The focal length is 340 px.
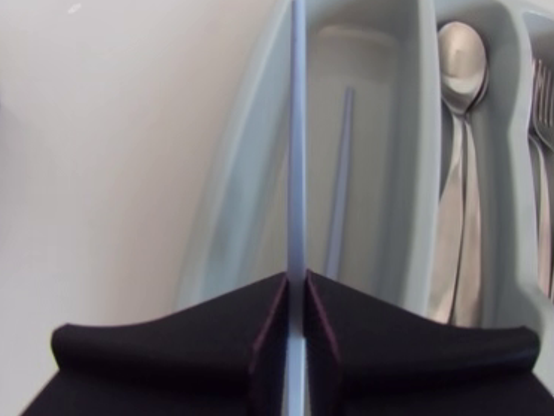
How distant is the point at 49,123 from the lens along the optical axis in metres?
0.237

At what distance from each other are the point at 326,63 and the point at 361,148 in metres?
0.071

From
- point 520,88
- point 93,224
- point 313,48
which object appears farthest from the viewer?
point 313,48

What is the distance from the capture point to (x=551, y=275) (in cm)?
14.4

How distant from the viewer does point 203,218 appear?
0.434 feet

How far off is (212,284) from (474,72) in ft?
0.653

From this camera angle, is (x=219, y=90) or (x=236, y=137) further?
(x=219, y=90)

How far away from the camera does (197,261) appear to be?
128mm

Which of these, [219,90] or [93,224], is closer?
[93,224]

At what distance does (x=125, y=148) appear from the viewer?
214 millimetres

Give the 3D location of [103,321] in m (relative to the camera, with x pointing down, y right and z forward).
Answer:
(0.067, -0.102, 0.172)

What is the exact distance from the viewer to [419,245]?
0.118 m

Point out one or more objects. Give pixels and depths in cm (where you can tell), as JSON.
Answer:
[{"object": "slim blue plastic stick", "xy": [295, 133]}, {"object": "grey plastic organizer tray", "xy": [228, 194], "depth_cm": 13.8}]

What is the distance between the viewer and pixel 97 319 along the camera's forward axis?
0.173 meters

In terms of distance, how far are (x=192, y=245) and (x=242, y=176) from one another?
3.8 cm

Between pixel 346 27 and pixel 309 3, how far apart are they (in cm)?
3.6

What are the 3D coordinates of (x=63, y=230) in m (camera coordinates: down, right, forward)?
(0.017, -0.145, 0.197)

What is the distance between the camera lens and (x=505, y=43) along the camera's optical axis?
16.0 cm
